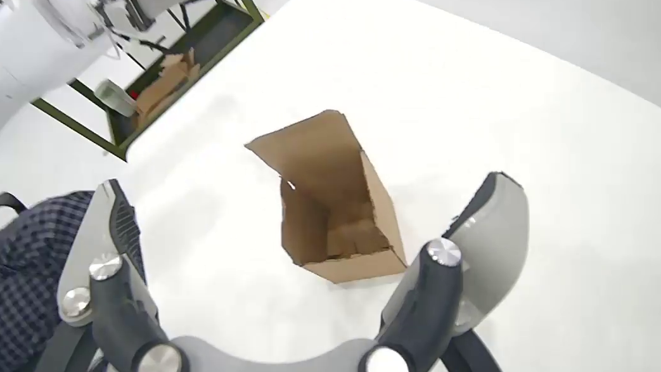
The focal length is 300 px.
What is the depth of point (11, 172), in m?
2.370
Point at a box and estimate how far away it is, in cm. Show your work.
Location: (179, 70)
Opposite edges: (137, 111), (193, 54)
Apparent span = sqrt((193 - 137)^2 + (111 - 54)^2) = 80 px
True span: about 27.2 cm
Distance from the camera = focal length * true span / apparent span = 300 * 27.2 / 80 = 102.0 cm
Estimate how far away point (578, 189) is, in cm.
25.5
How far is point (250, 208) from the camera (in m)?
0.427
